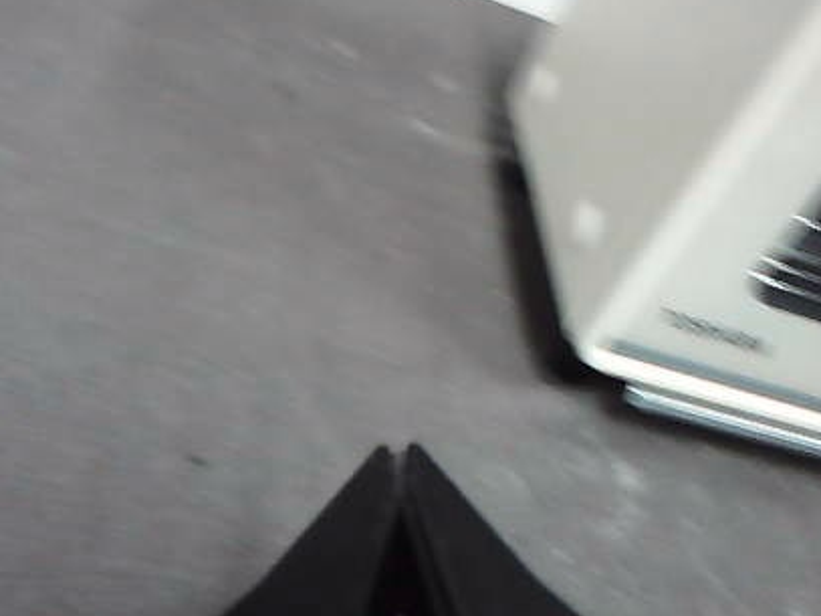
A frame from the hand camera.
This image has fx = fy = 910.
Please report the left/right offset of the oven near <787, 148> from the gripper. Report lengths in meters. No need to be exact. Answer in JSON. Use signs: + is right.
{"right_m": 0.12}
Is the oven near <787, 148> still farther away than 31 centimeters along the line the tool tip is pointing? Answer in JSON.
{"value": false}
